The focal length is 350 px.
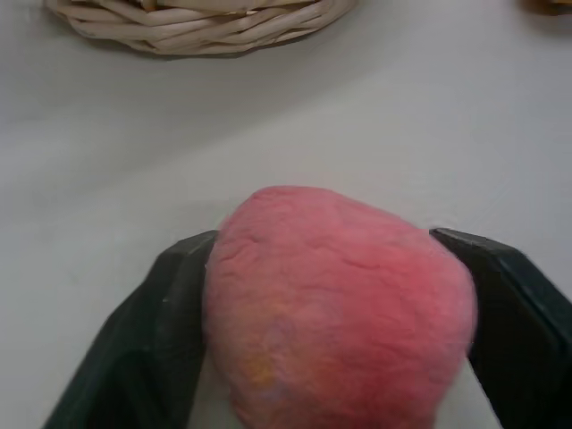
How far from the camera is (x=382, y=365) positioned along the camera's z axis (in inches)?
2.26

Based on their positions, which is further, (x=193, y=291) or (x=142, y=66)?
(x=142, y=66)

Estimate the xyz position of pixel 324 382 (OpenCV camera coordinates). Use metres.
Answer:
(0.007, 0.027, 0.057)

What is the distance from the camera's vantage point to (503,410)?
67mm

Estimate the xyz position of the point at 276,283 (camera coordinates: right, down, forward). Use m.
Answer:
(-0.001, 0.012, 0.064)

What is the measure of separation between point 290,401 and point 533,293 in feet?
0.153

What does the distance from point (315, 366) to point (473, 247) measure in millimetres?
45

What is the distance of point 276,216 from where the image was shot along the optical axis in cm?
7.3

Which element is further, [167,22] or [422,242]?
[167,22]

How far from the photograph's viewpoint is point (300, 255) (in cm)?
6.6

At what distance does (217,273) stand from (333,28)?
0.145 meters

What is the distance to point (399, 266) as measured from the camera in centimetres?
6.4

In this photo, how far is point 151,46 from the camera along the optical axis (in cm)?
14.8

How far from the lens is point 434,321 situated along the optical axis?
0.198 ft

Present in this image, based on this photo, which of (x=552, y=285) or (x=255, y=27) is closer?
(x=552, y=285)

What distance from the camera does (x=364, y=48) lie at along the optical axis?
0.163 meters

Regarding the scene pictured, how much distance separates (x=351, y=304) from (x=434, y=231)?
47 mm

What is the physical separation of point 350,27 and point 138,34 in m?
0.096

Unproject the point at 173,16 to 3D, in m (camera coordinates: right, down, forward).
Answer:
(-0.042, -0.076, 0.132)

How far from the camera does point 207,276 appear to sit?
74mm
